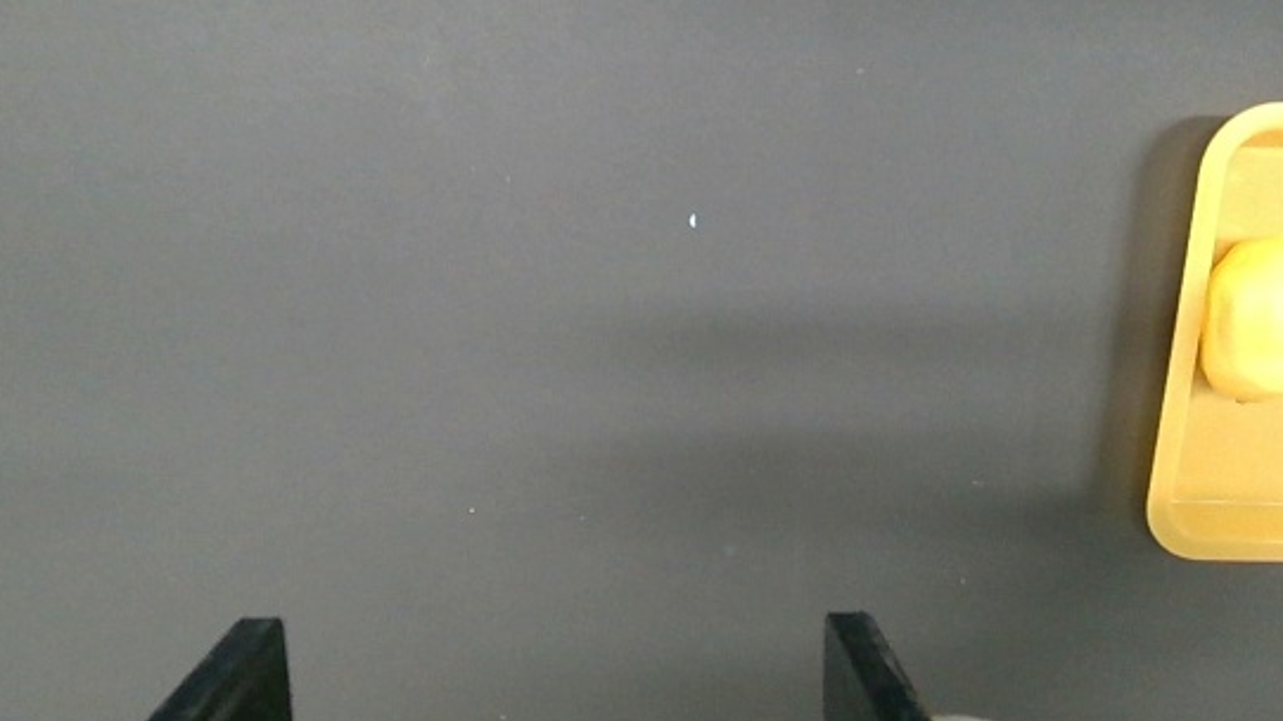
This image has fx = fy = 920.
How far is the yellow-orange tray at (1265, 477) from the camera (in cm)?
54.3
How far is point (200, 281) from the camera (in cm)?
52.7
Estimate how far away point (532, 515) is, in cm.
56.0
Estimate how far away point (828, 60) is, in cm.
49.9
